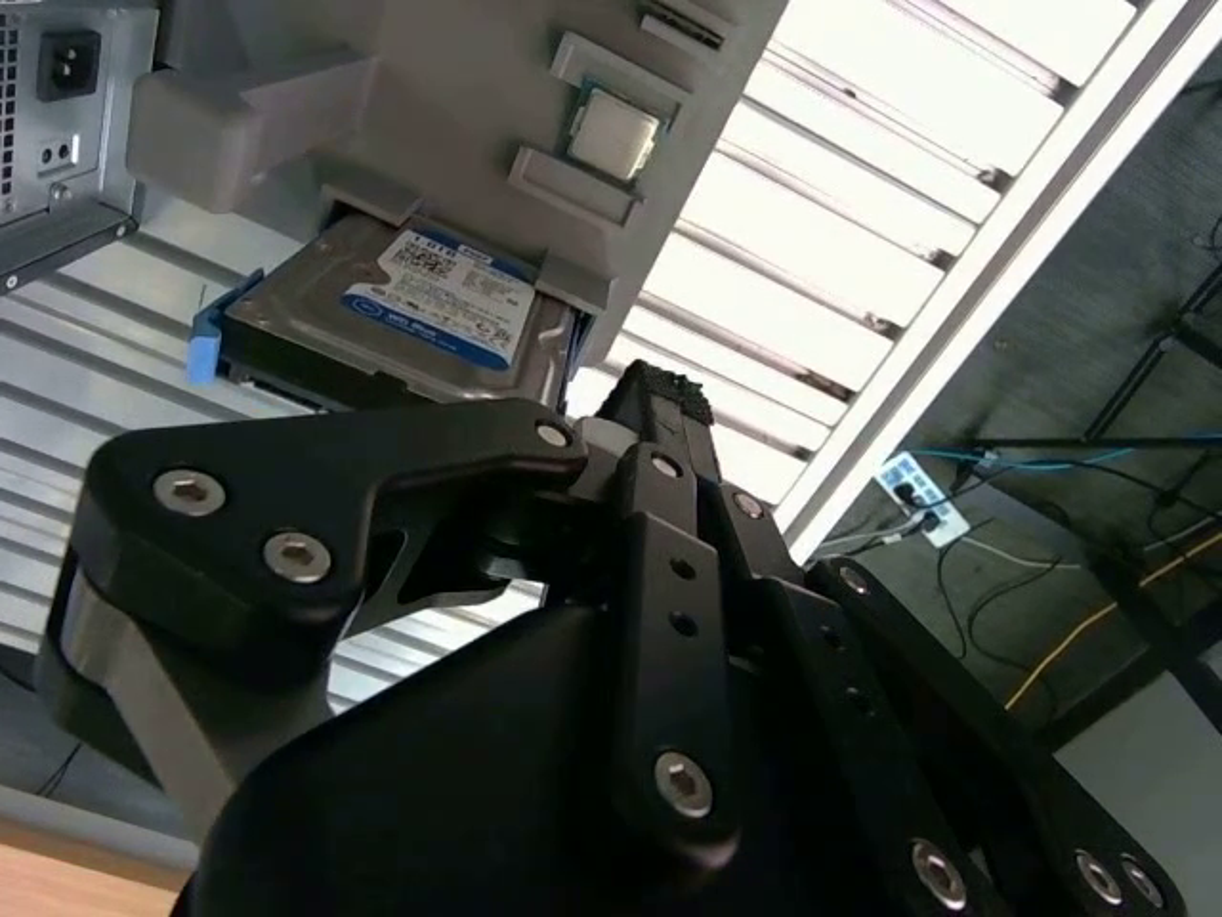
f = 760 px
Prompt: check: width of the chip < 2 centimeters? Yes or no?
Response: no

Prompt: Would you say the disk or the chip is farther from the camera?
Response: the chip

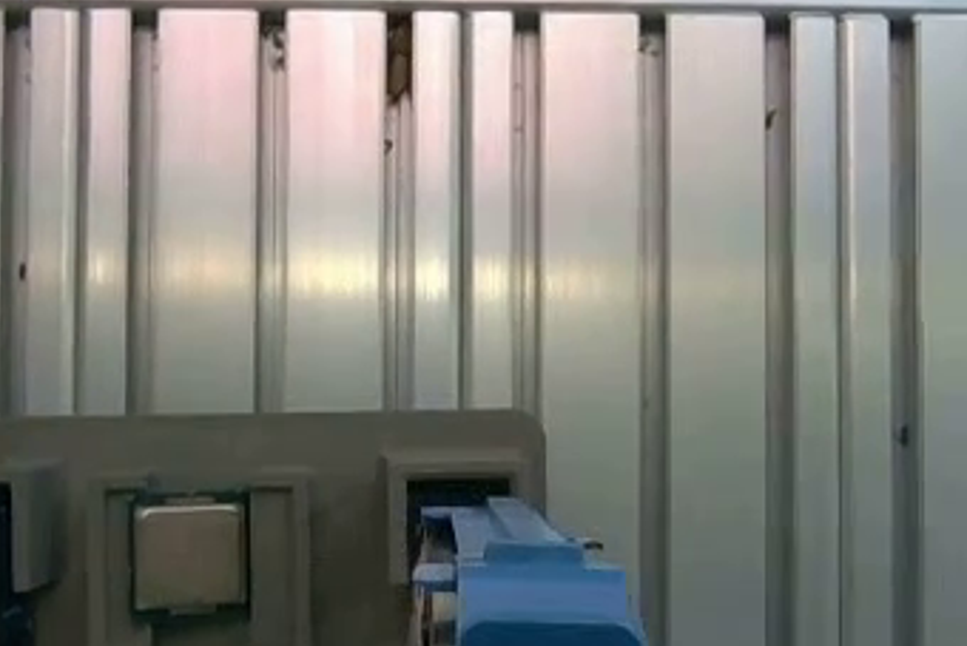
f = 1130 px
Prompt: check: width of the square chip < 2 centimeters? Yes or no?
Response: no

